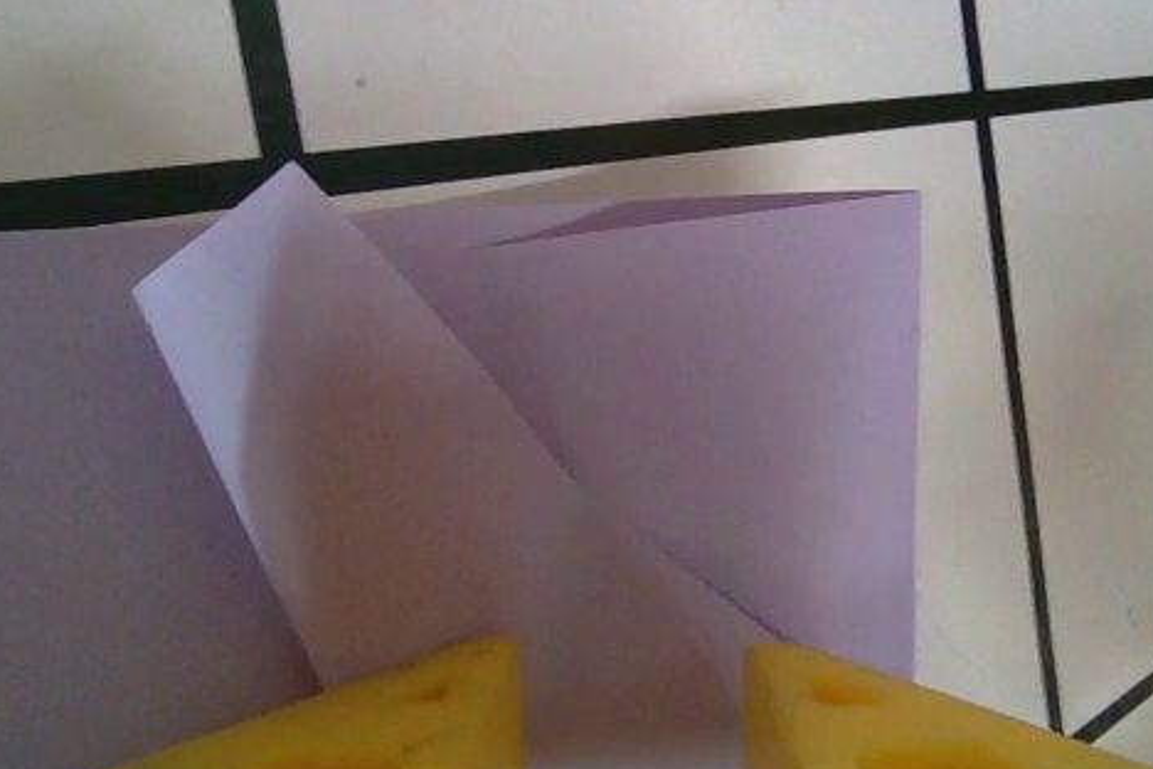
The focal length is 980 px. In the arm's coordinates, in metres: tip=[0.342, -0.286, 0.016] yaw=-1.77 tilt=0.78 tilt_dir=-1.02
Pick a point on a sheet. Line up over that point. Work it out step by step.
Sheet: at (663, 353)
Going straight down, the gripper lands at: (611, 681)
Error right in the picture ~ 0.006 m
Error up in the picture ~ 0.033 m
Picture right, in the arm's axes = (cos(yaw), sin(yaw)) = (cos(-1.77), sin(-1.77)) = (-0.198, -0.980)
Picture up, in the arm's axes = (-sin(yaw), cos(yaw)) = (0.980, -0.198)
Move = error right * picture right + error up * picture up = 0.006 * (-0.198, -0.980) + 0.033 * (0.980, -0.198) = (0.031, -0.012) m
Target = tip + move = (0.342, -0.286) + (0.031, -0.012) = (0.373, -0.298) m
Length of the move = sqrt(0.031**2 + (-0.012)**2) = 0.033 m
Lined up to begin with (within 0.02 m)? 0.033 >= 0.02, so no
